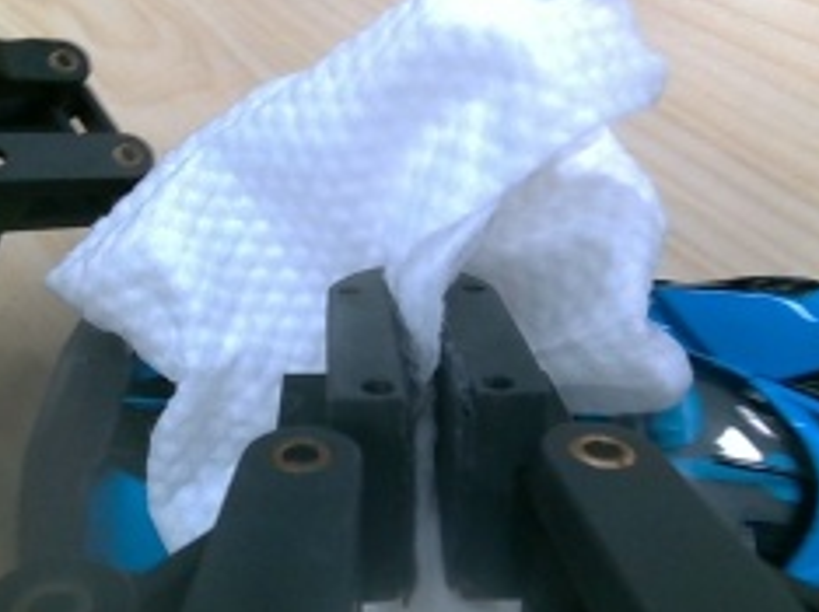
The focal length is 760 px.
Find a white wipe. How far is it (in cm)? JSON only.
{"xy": [425, 159], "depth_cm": 9.6}
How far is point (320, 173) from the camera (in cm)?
9.9
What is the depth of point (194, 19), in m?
0.24
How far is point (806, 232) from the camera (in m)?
0.15
